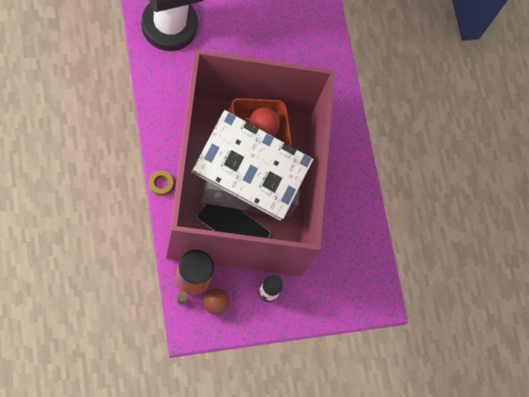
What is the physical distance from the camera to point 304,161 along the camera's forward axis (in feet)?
7.10

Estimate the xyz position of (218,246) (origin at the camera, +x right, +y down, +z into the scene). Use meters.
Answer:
(-0.094, 0.099, 2.115)

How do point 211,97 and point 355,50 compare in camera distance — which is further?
point 355,50

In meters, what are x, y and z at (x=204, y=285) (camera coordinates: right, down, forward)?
(-0.126, 0.183, 2.163)

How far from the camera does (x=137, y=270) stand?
301.0 centimetres

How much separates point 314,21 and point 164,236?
0.65 metres

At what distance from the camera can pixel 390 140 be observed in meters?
3.25

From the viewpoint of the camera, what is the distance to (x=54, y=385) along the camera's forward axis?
2875 millimetres

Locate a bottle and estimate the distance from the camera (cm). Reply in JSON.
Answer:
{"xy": [270, 288], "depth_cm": 215.9}

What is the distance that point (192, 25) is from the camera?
238.9 cm

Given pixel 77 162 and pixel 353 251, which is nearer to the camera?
pixel 353 251

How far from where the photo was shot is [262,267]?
2.23 m

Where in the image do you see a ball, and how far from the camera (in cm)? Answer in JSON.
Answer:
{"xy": [216, 301], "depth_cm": 217.1}

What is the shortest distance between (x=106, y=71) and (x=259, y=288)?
1210mm

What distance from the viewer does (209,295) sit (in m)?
2.18

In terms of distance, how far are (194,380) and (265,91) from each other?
1.00 metres

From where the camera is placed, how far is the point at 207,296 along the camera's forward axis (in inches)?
85.86

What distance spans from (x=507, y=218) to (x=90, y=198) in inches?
50.71

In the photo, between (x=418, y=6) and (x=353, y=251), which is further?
(x=418, y=6)
